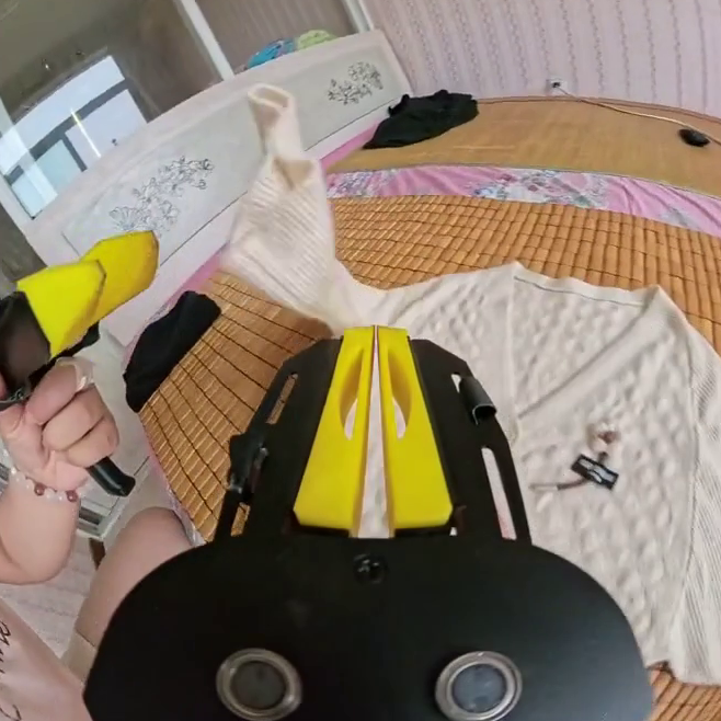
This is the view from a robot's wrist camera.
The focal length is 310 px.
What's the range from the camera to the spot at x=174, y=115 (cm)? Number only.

83.6

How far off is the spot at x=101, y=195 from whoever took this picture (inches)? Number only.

30.7

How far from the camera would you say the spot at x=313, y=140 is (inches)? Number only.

48.7

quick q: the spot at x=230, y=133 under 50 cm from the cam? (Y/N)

N.

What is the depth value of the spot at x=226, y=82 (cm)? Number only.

90.0

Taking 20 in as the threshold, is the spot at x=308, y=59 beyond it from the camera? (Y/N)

Y.

